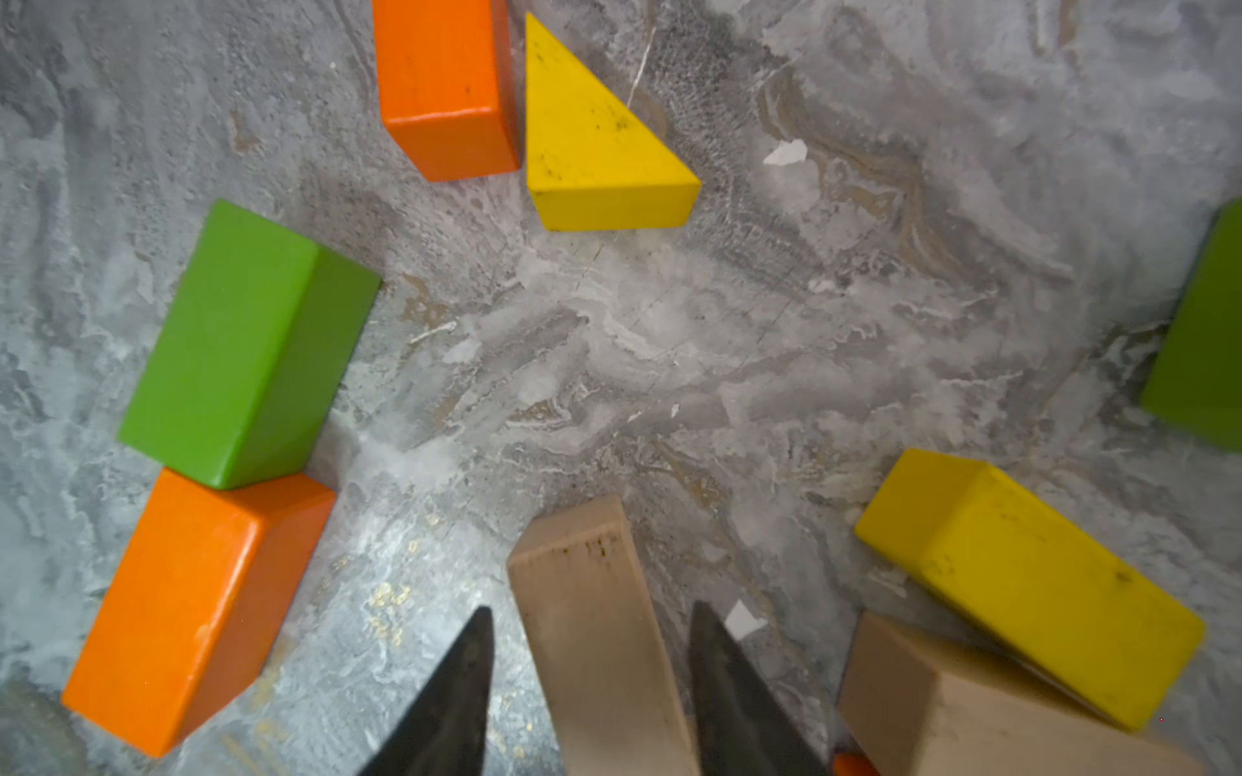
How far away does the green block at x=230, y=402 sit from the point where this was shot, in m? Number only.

0.105

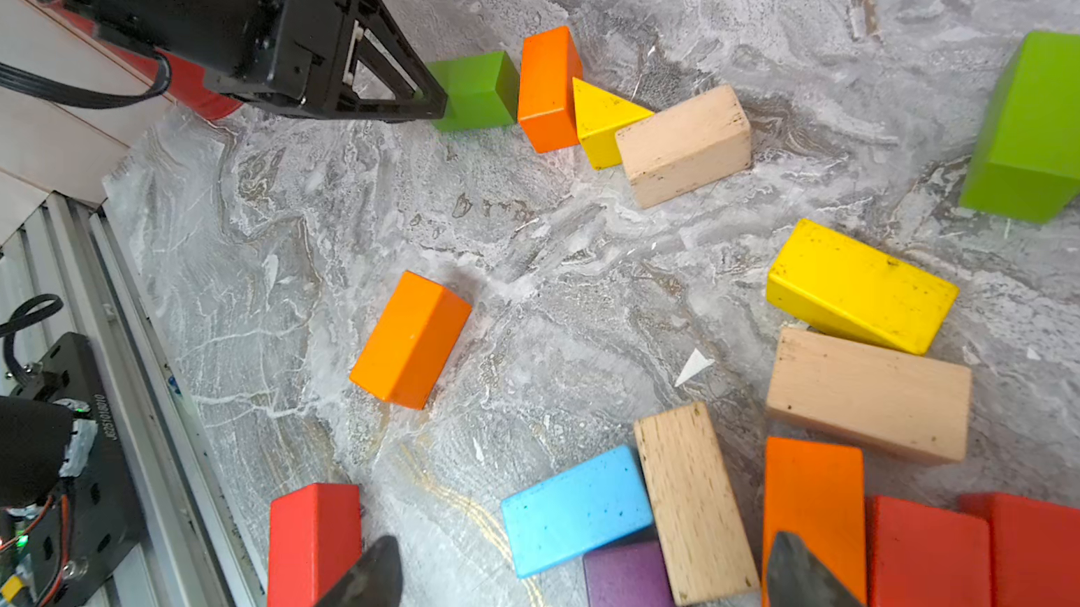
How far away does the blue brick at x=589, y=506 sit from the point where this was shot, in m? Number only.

0.179

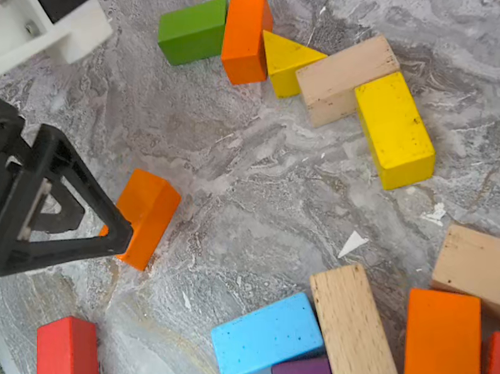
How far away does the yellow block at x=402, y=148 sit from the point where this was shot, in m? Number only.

0.240

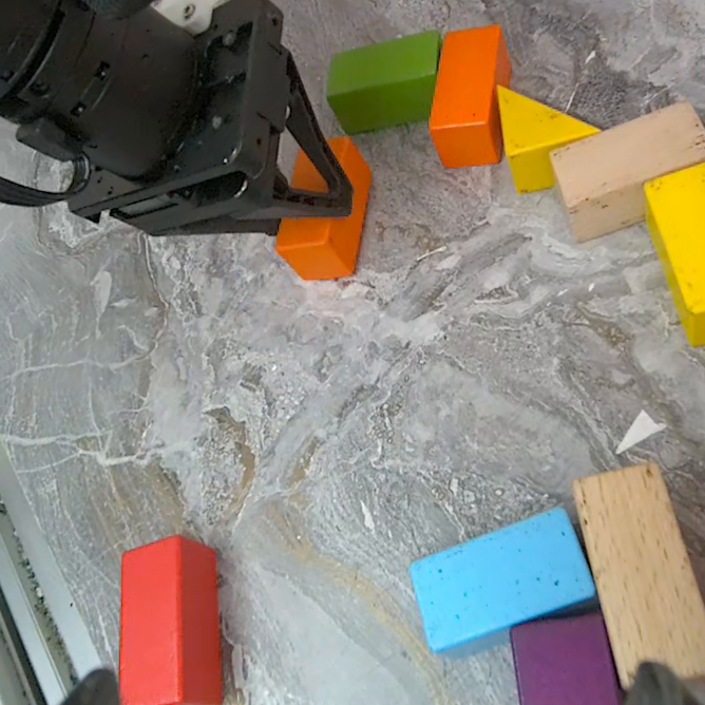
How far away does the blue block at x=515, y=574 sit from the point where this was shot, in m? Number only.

0.234

